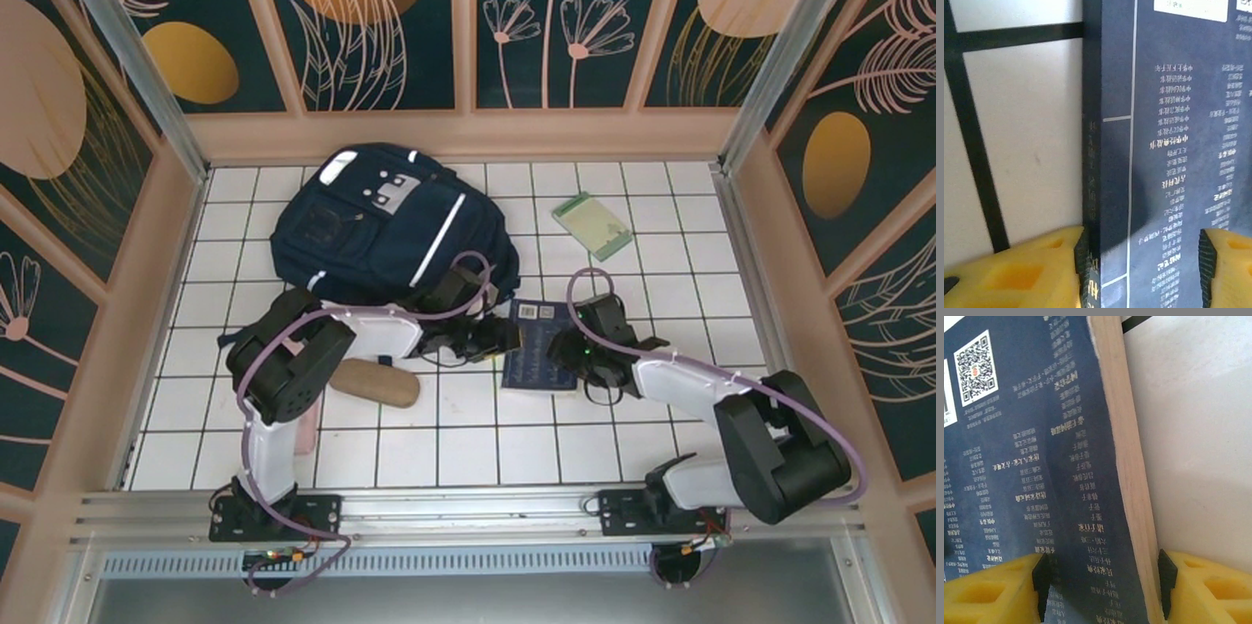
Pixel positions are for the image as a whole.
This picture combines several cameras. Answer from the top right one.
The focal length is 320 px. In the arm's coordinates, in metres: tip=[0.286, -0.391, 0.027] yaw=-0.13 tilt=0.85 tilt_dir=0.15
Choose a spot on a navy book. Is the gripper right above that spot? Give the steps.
Navy book: pixel (1224, 132)
Where the gripper would land: (1136, 237)
Offset right in the image ≈ 0.043 m
Offset up in the image ≈ 0.024 m
Image right, in the arm's axes = (cos(yaw), sin(yaw)) = (cos(-0.13), sin(-0.13)) = (0.992, -0.130)
Image up, in the arm's axes = (-sin(yaw), cos(yaw)) = (0.130, 0.992)
Move = offset right × image right + offset up × image up = 0.043 × (0.992, -0.130) + 0.024 × (0.130, 0.992) = (0.046, 0.018) m
New position = tip + move = (0.286, -0.391) + (0.046, 0.018) = (0.332, -0.373) m
Length of the move = √(0.046² + 0.018²) = 0.049 m
Lined up (within 0.02 m)? 0.049 ≥ 0.02, so no
